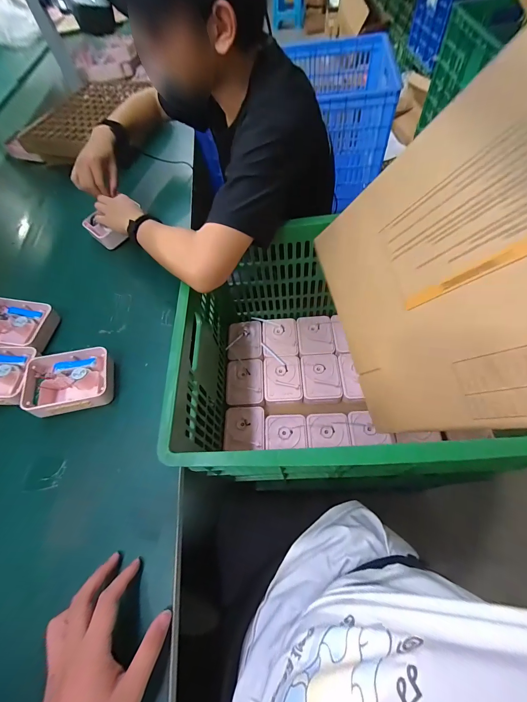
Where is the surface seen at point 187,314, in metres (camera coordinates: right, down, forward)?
(-0.134, -0.063, 0.513)

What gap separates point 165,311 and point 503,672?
0.617 metres

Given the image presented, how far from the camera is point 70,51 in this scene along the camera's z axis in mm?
995

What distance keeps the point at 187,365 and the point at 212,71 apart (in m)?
0.477

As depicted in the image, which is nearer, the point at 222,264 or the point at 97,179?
the point at 222,264

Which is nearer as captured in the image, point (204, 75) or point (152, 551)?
point (152, 551)

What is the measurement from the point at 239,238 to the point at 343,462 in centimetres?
39.5

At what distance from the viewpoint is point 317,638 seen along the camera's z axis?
31.7cm

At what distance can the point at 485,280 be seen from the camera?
41.4 centimetres

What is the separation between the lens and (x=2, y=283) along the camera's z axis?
2.884 feet

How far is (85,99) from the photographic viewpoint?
92.1cm

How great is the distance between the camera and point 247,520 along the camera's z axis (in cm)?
55.5

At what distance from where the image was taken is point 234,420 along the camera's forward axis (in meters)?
0.714

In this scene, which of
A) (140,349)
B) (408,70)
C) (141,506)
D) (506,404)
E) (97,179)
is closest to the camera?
(506,404)

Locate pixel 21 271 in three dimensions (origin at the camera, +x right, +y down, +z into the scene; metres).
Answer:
(-0.786, -0.259, 0.949)

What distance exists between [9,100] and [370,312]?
1.801 m

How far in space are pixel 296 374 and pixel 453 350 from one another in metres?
0.383

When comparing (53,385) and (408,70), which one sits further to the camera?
(408,70)

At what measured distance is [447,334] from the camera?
0.446 meters

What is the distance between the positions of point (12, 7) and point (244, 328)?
215.9cm

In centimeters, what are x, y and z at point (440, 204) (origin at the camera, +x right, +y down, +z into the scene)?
(24.4, -20.2, 40.2)

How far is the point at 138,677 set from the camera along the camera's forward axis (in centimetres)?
30.8

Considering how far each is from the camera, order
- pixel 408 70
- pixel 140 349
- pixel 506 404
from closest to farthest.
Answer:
pixel 506 404 → pixel 140 349 → pixel 408 70
